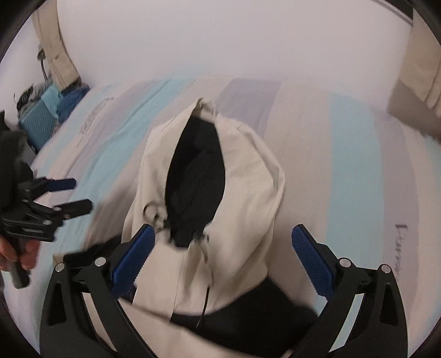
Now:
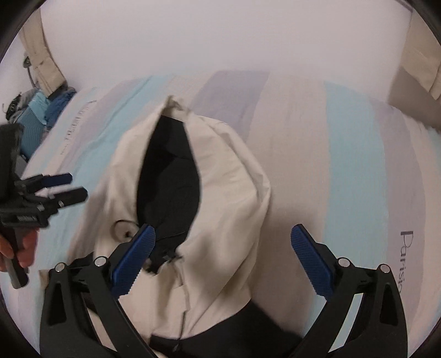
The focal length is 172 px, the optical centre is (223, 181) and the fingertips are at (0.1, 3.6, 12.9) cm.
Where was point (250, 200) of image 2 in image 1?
[268, 189]
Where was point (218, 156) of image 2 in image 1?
[242, 152]
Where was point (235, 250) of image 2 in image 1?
[253, 231]
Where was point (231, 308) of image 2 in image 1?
[250, 283]
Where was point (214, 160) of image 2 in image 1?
[238, 155]
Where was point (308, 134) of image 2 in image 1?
[315, 137]
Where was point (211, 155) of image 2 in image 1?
[235, 150]
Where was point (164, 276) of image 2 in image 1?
[190, 255]
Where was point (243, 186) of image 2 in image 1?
[262, 177]
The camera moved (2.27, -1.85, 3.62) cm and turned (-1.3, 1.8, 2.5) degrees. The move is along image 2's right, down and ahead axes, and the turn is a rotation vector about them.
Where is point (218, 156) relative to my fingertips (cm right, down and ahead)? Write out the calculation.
Same point in image 1: (242, 152)
Lens distortion: small
Corrected for the turn = (242, 152) rotated by (1.3, -1.8, -2.5) degrees = (235, 147)
Parallax in x = 235 - 218 = 17 px
Pixels from centre = 235 - 223 = 12 px
Depth = (focal length · move right - pixels from centre · move ahead) / parallax = (172 · 2.27 - 12 · 3.62) / 17 = (390.44 - 43.44) / 17 = 347 / 17 = 20.4 cm
Right of the camera = (x - centre x) · depth / focal length = (218 - 223) · 20.4 / 172 = -0.6 cm
Down from the camera = (y - centre y) · depth / focal length = (156 - 181) · 20.4 / 172 = -3.0 cm
Offset = (right, down, depth) - fingertips = (-0.6, -3.0, 20.4) - (0.1, 3.6, 12.9) = (-0.7, -6.6, 7.5) cm
Would closing now pinch that exact spot? no
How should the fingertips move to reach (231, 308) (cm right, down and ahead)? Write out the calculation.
Same point in image 1: (250, 283)
Lens distortion: too large to triangulate
Estimated depth ≈ 14.4 cm
Right of the camera ≈ 0.9 cm
Down from the camera ≈ 13.3 cm
Offset = (right, down, depth) - fingertips = (0.9, 13.3, 14.4) - (0.1, 3.6, 12.9) = (0.8, 9.7, 1.5) cm
Would closing now pinch that exact spot? no
